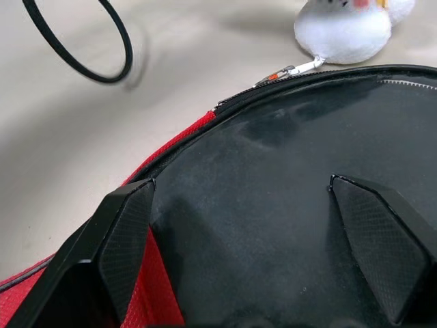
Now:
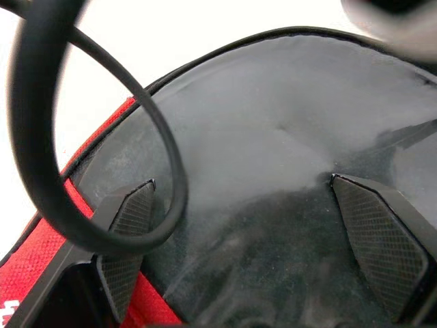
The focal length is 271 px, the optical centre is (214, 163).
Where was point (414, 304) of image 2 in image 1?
on the gripper
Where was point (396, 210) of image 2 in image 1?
on the gripper
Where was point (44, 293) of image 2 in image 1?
on the gripper
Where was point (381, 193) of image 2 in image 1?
on the gripper
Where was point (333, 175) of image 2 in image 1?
on the gripper
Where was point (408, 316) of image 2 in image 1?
on the gripper
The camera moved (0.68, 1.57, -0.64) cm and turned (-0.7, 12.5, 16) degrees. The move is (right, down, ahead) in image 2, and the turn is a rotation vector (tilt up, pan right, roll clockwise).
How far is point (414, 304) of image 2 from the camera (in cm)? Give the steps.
Same point in image 1: it moves with the camera, so can't triangulate
Estimated depth ≈ 6.1 cm
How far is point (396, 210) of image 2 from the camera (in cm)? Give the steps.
Same point in image 1: it moves with the camera, so can't triangulate
Estimated depth ≈ 6.9 cm
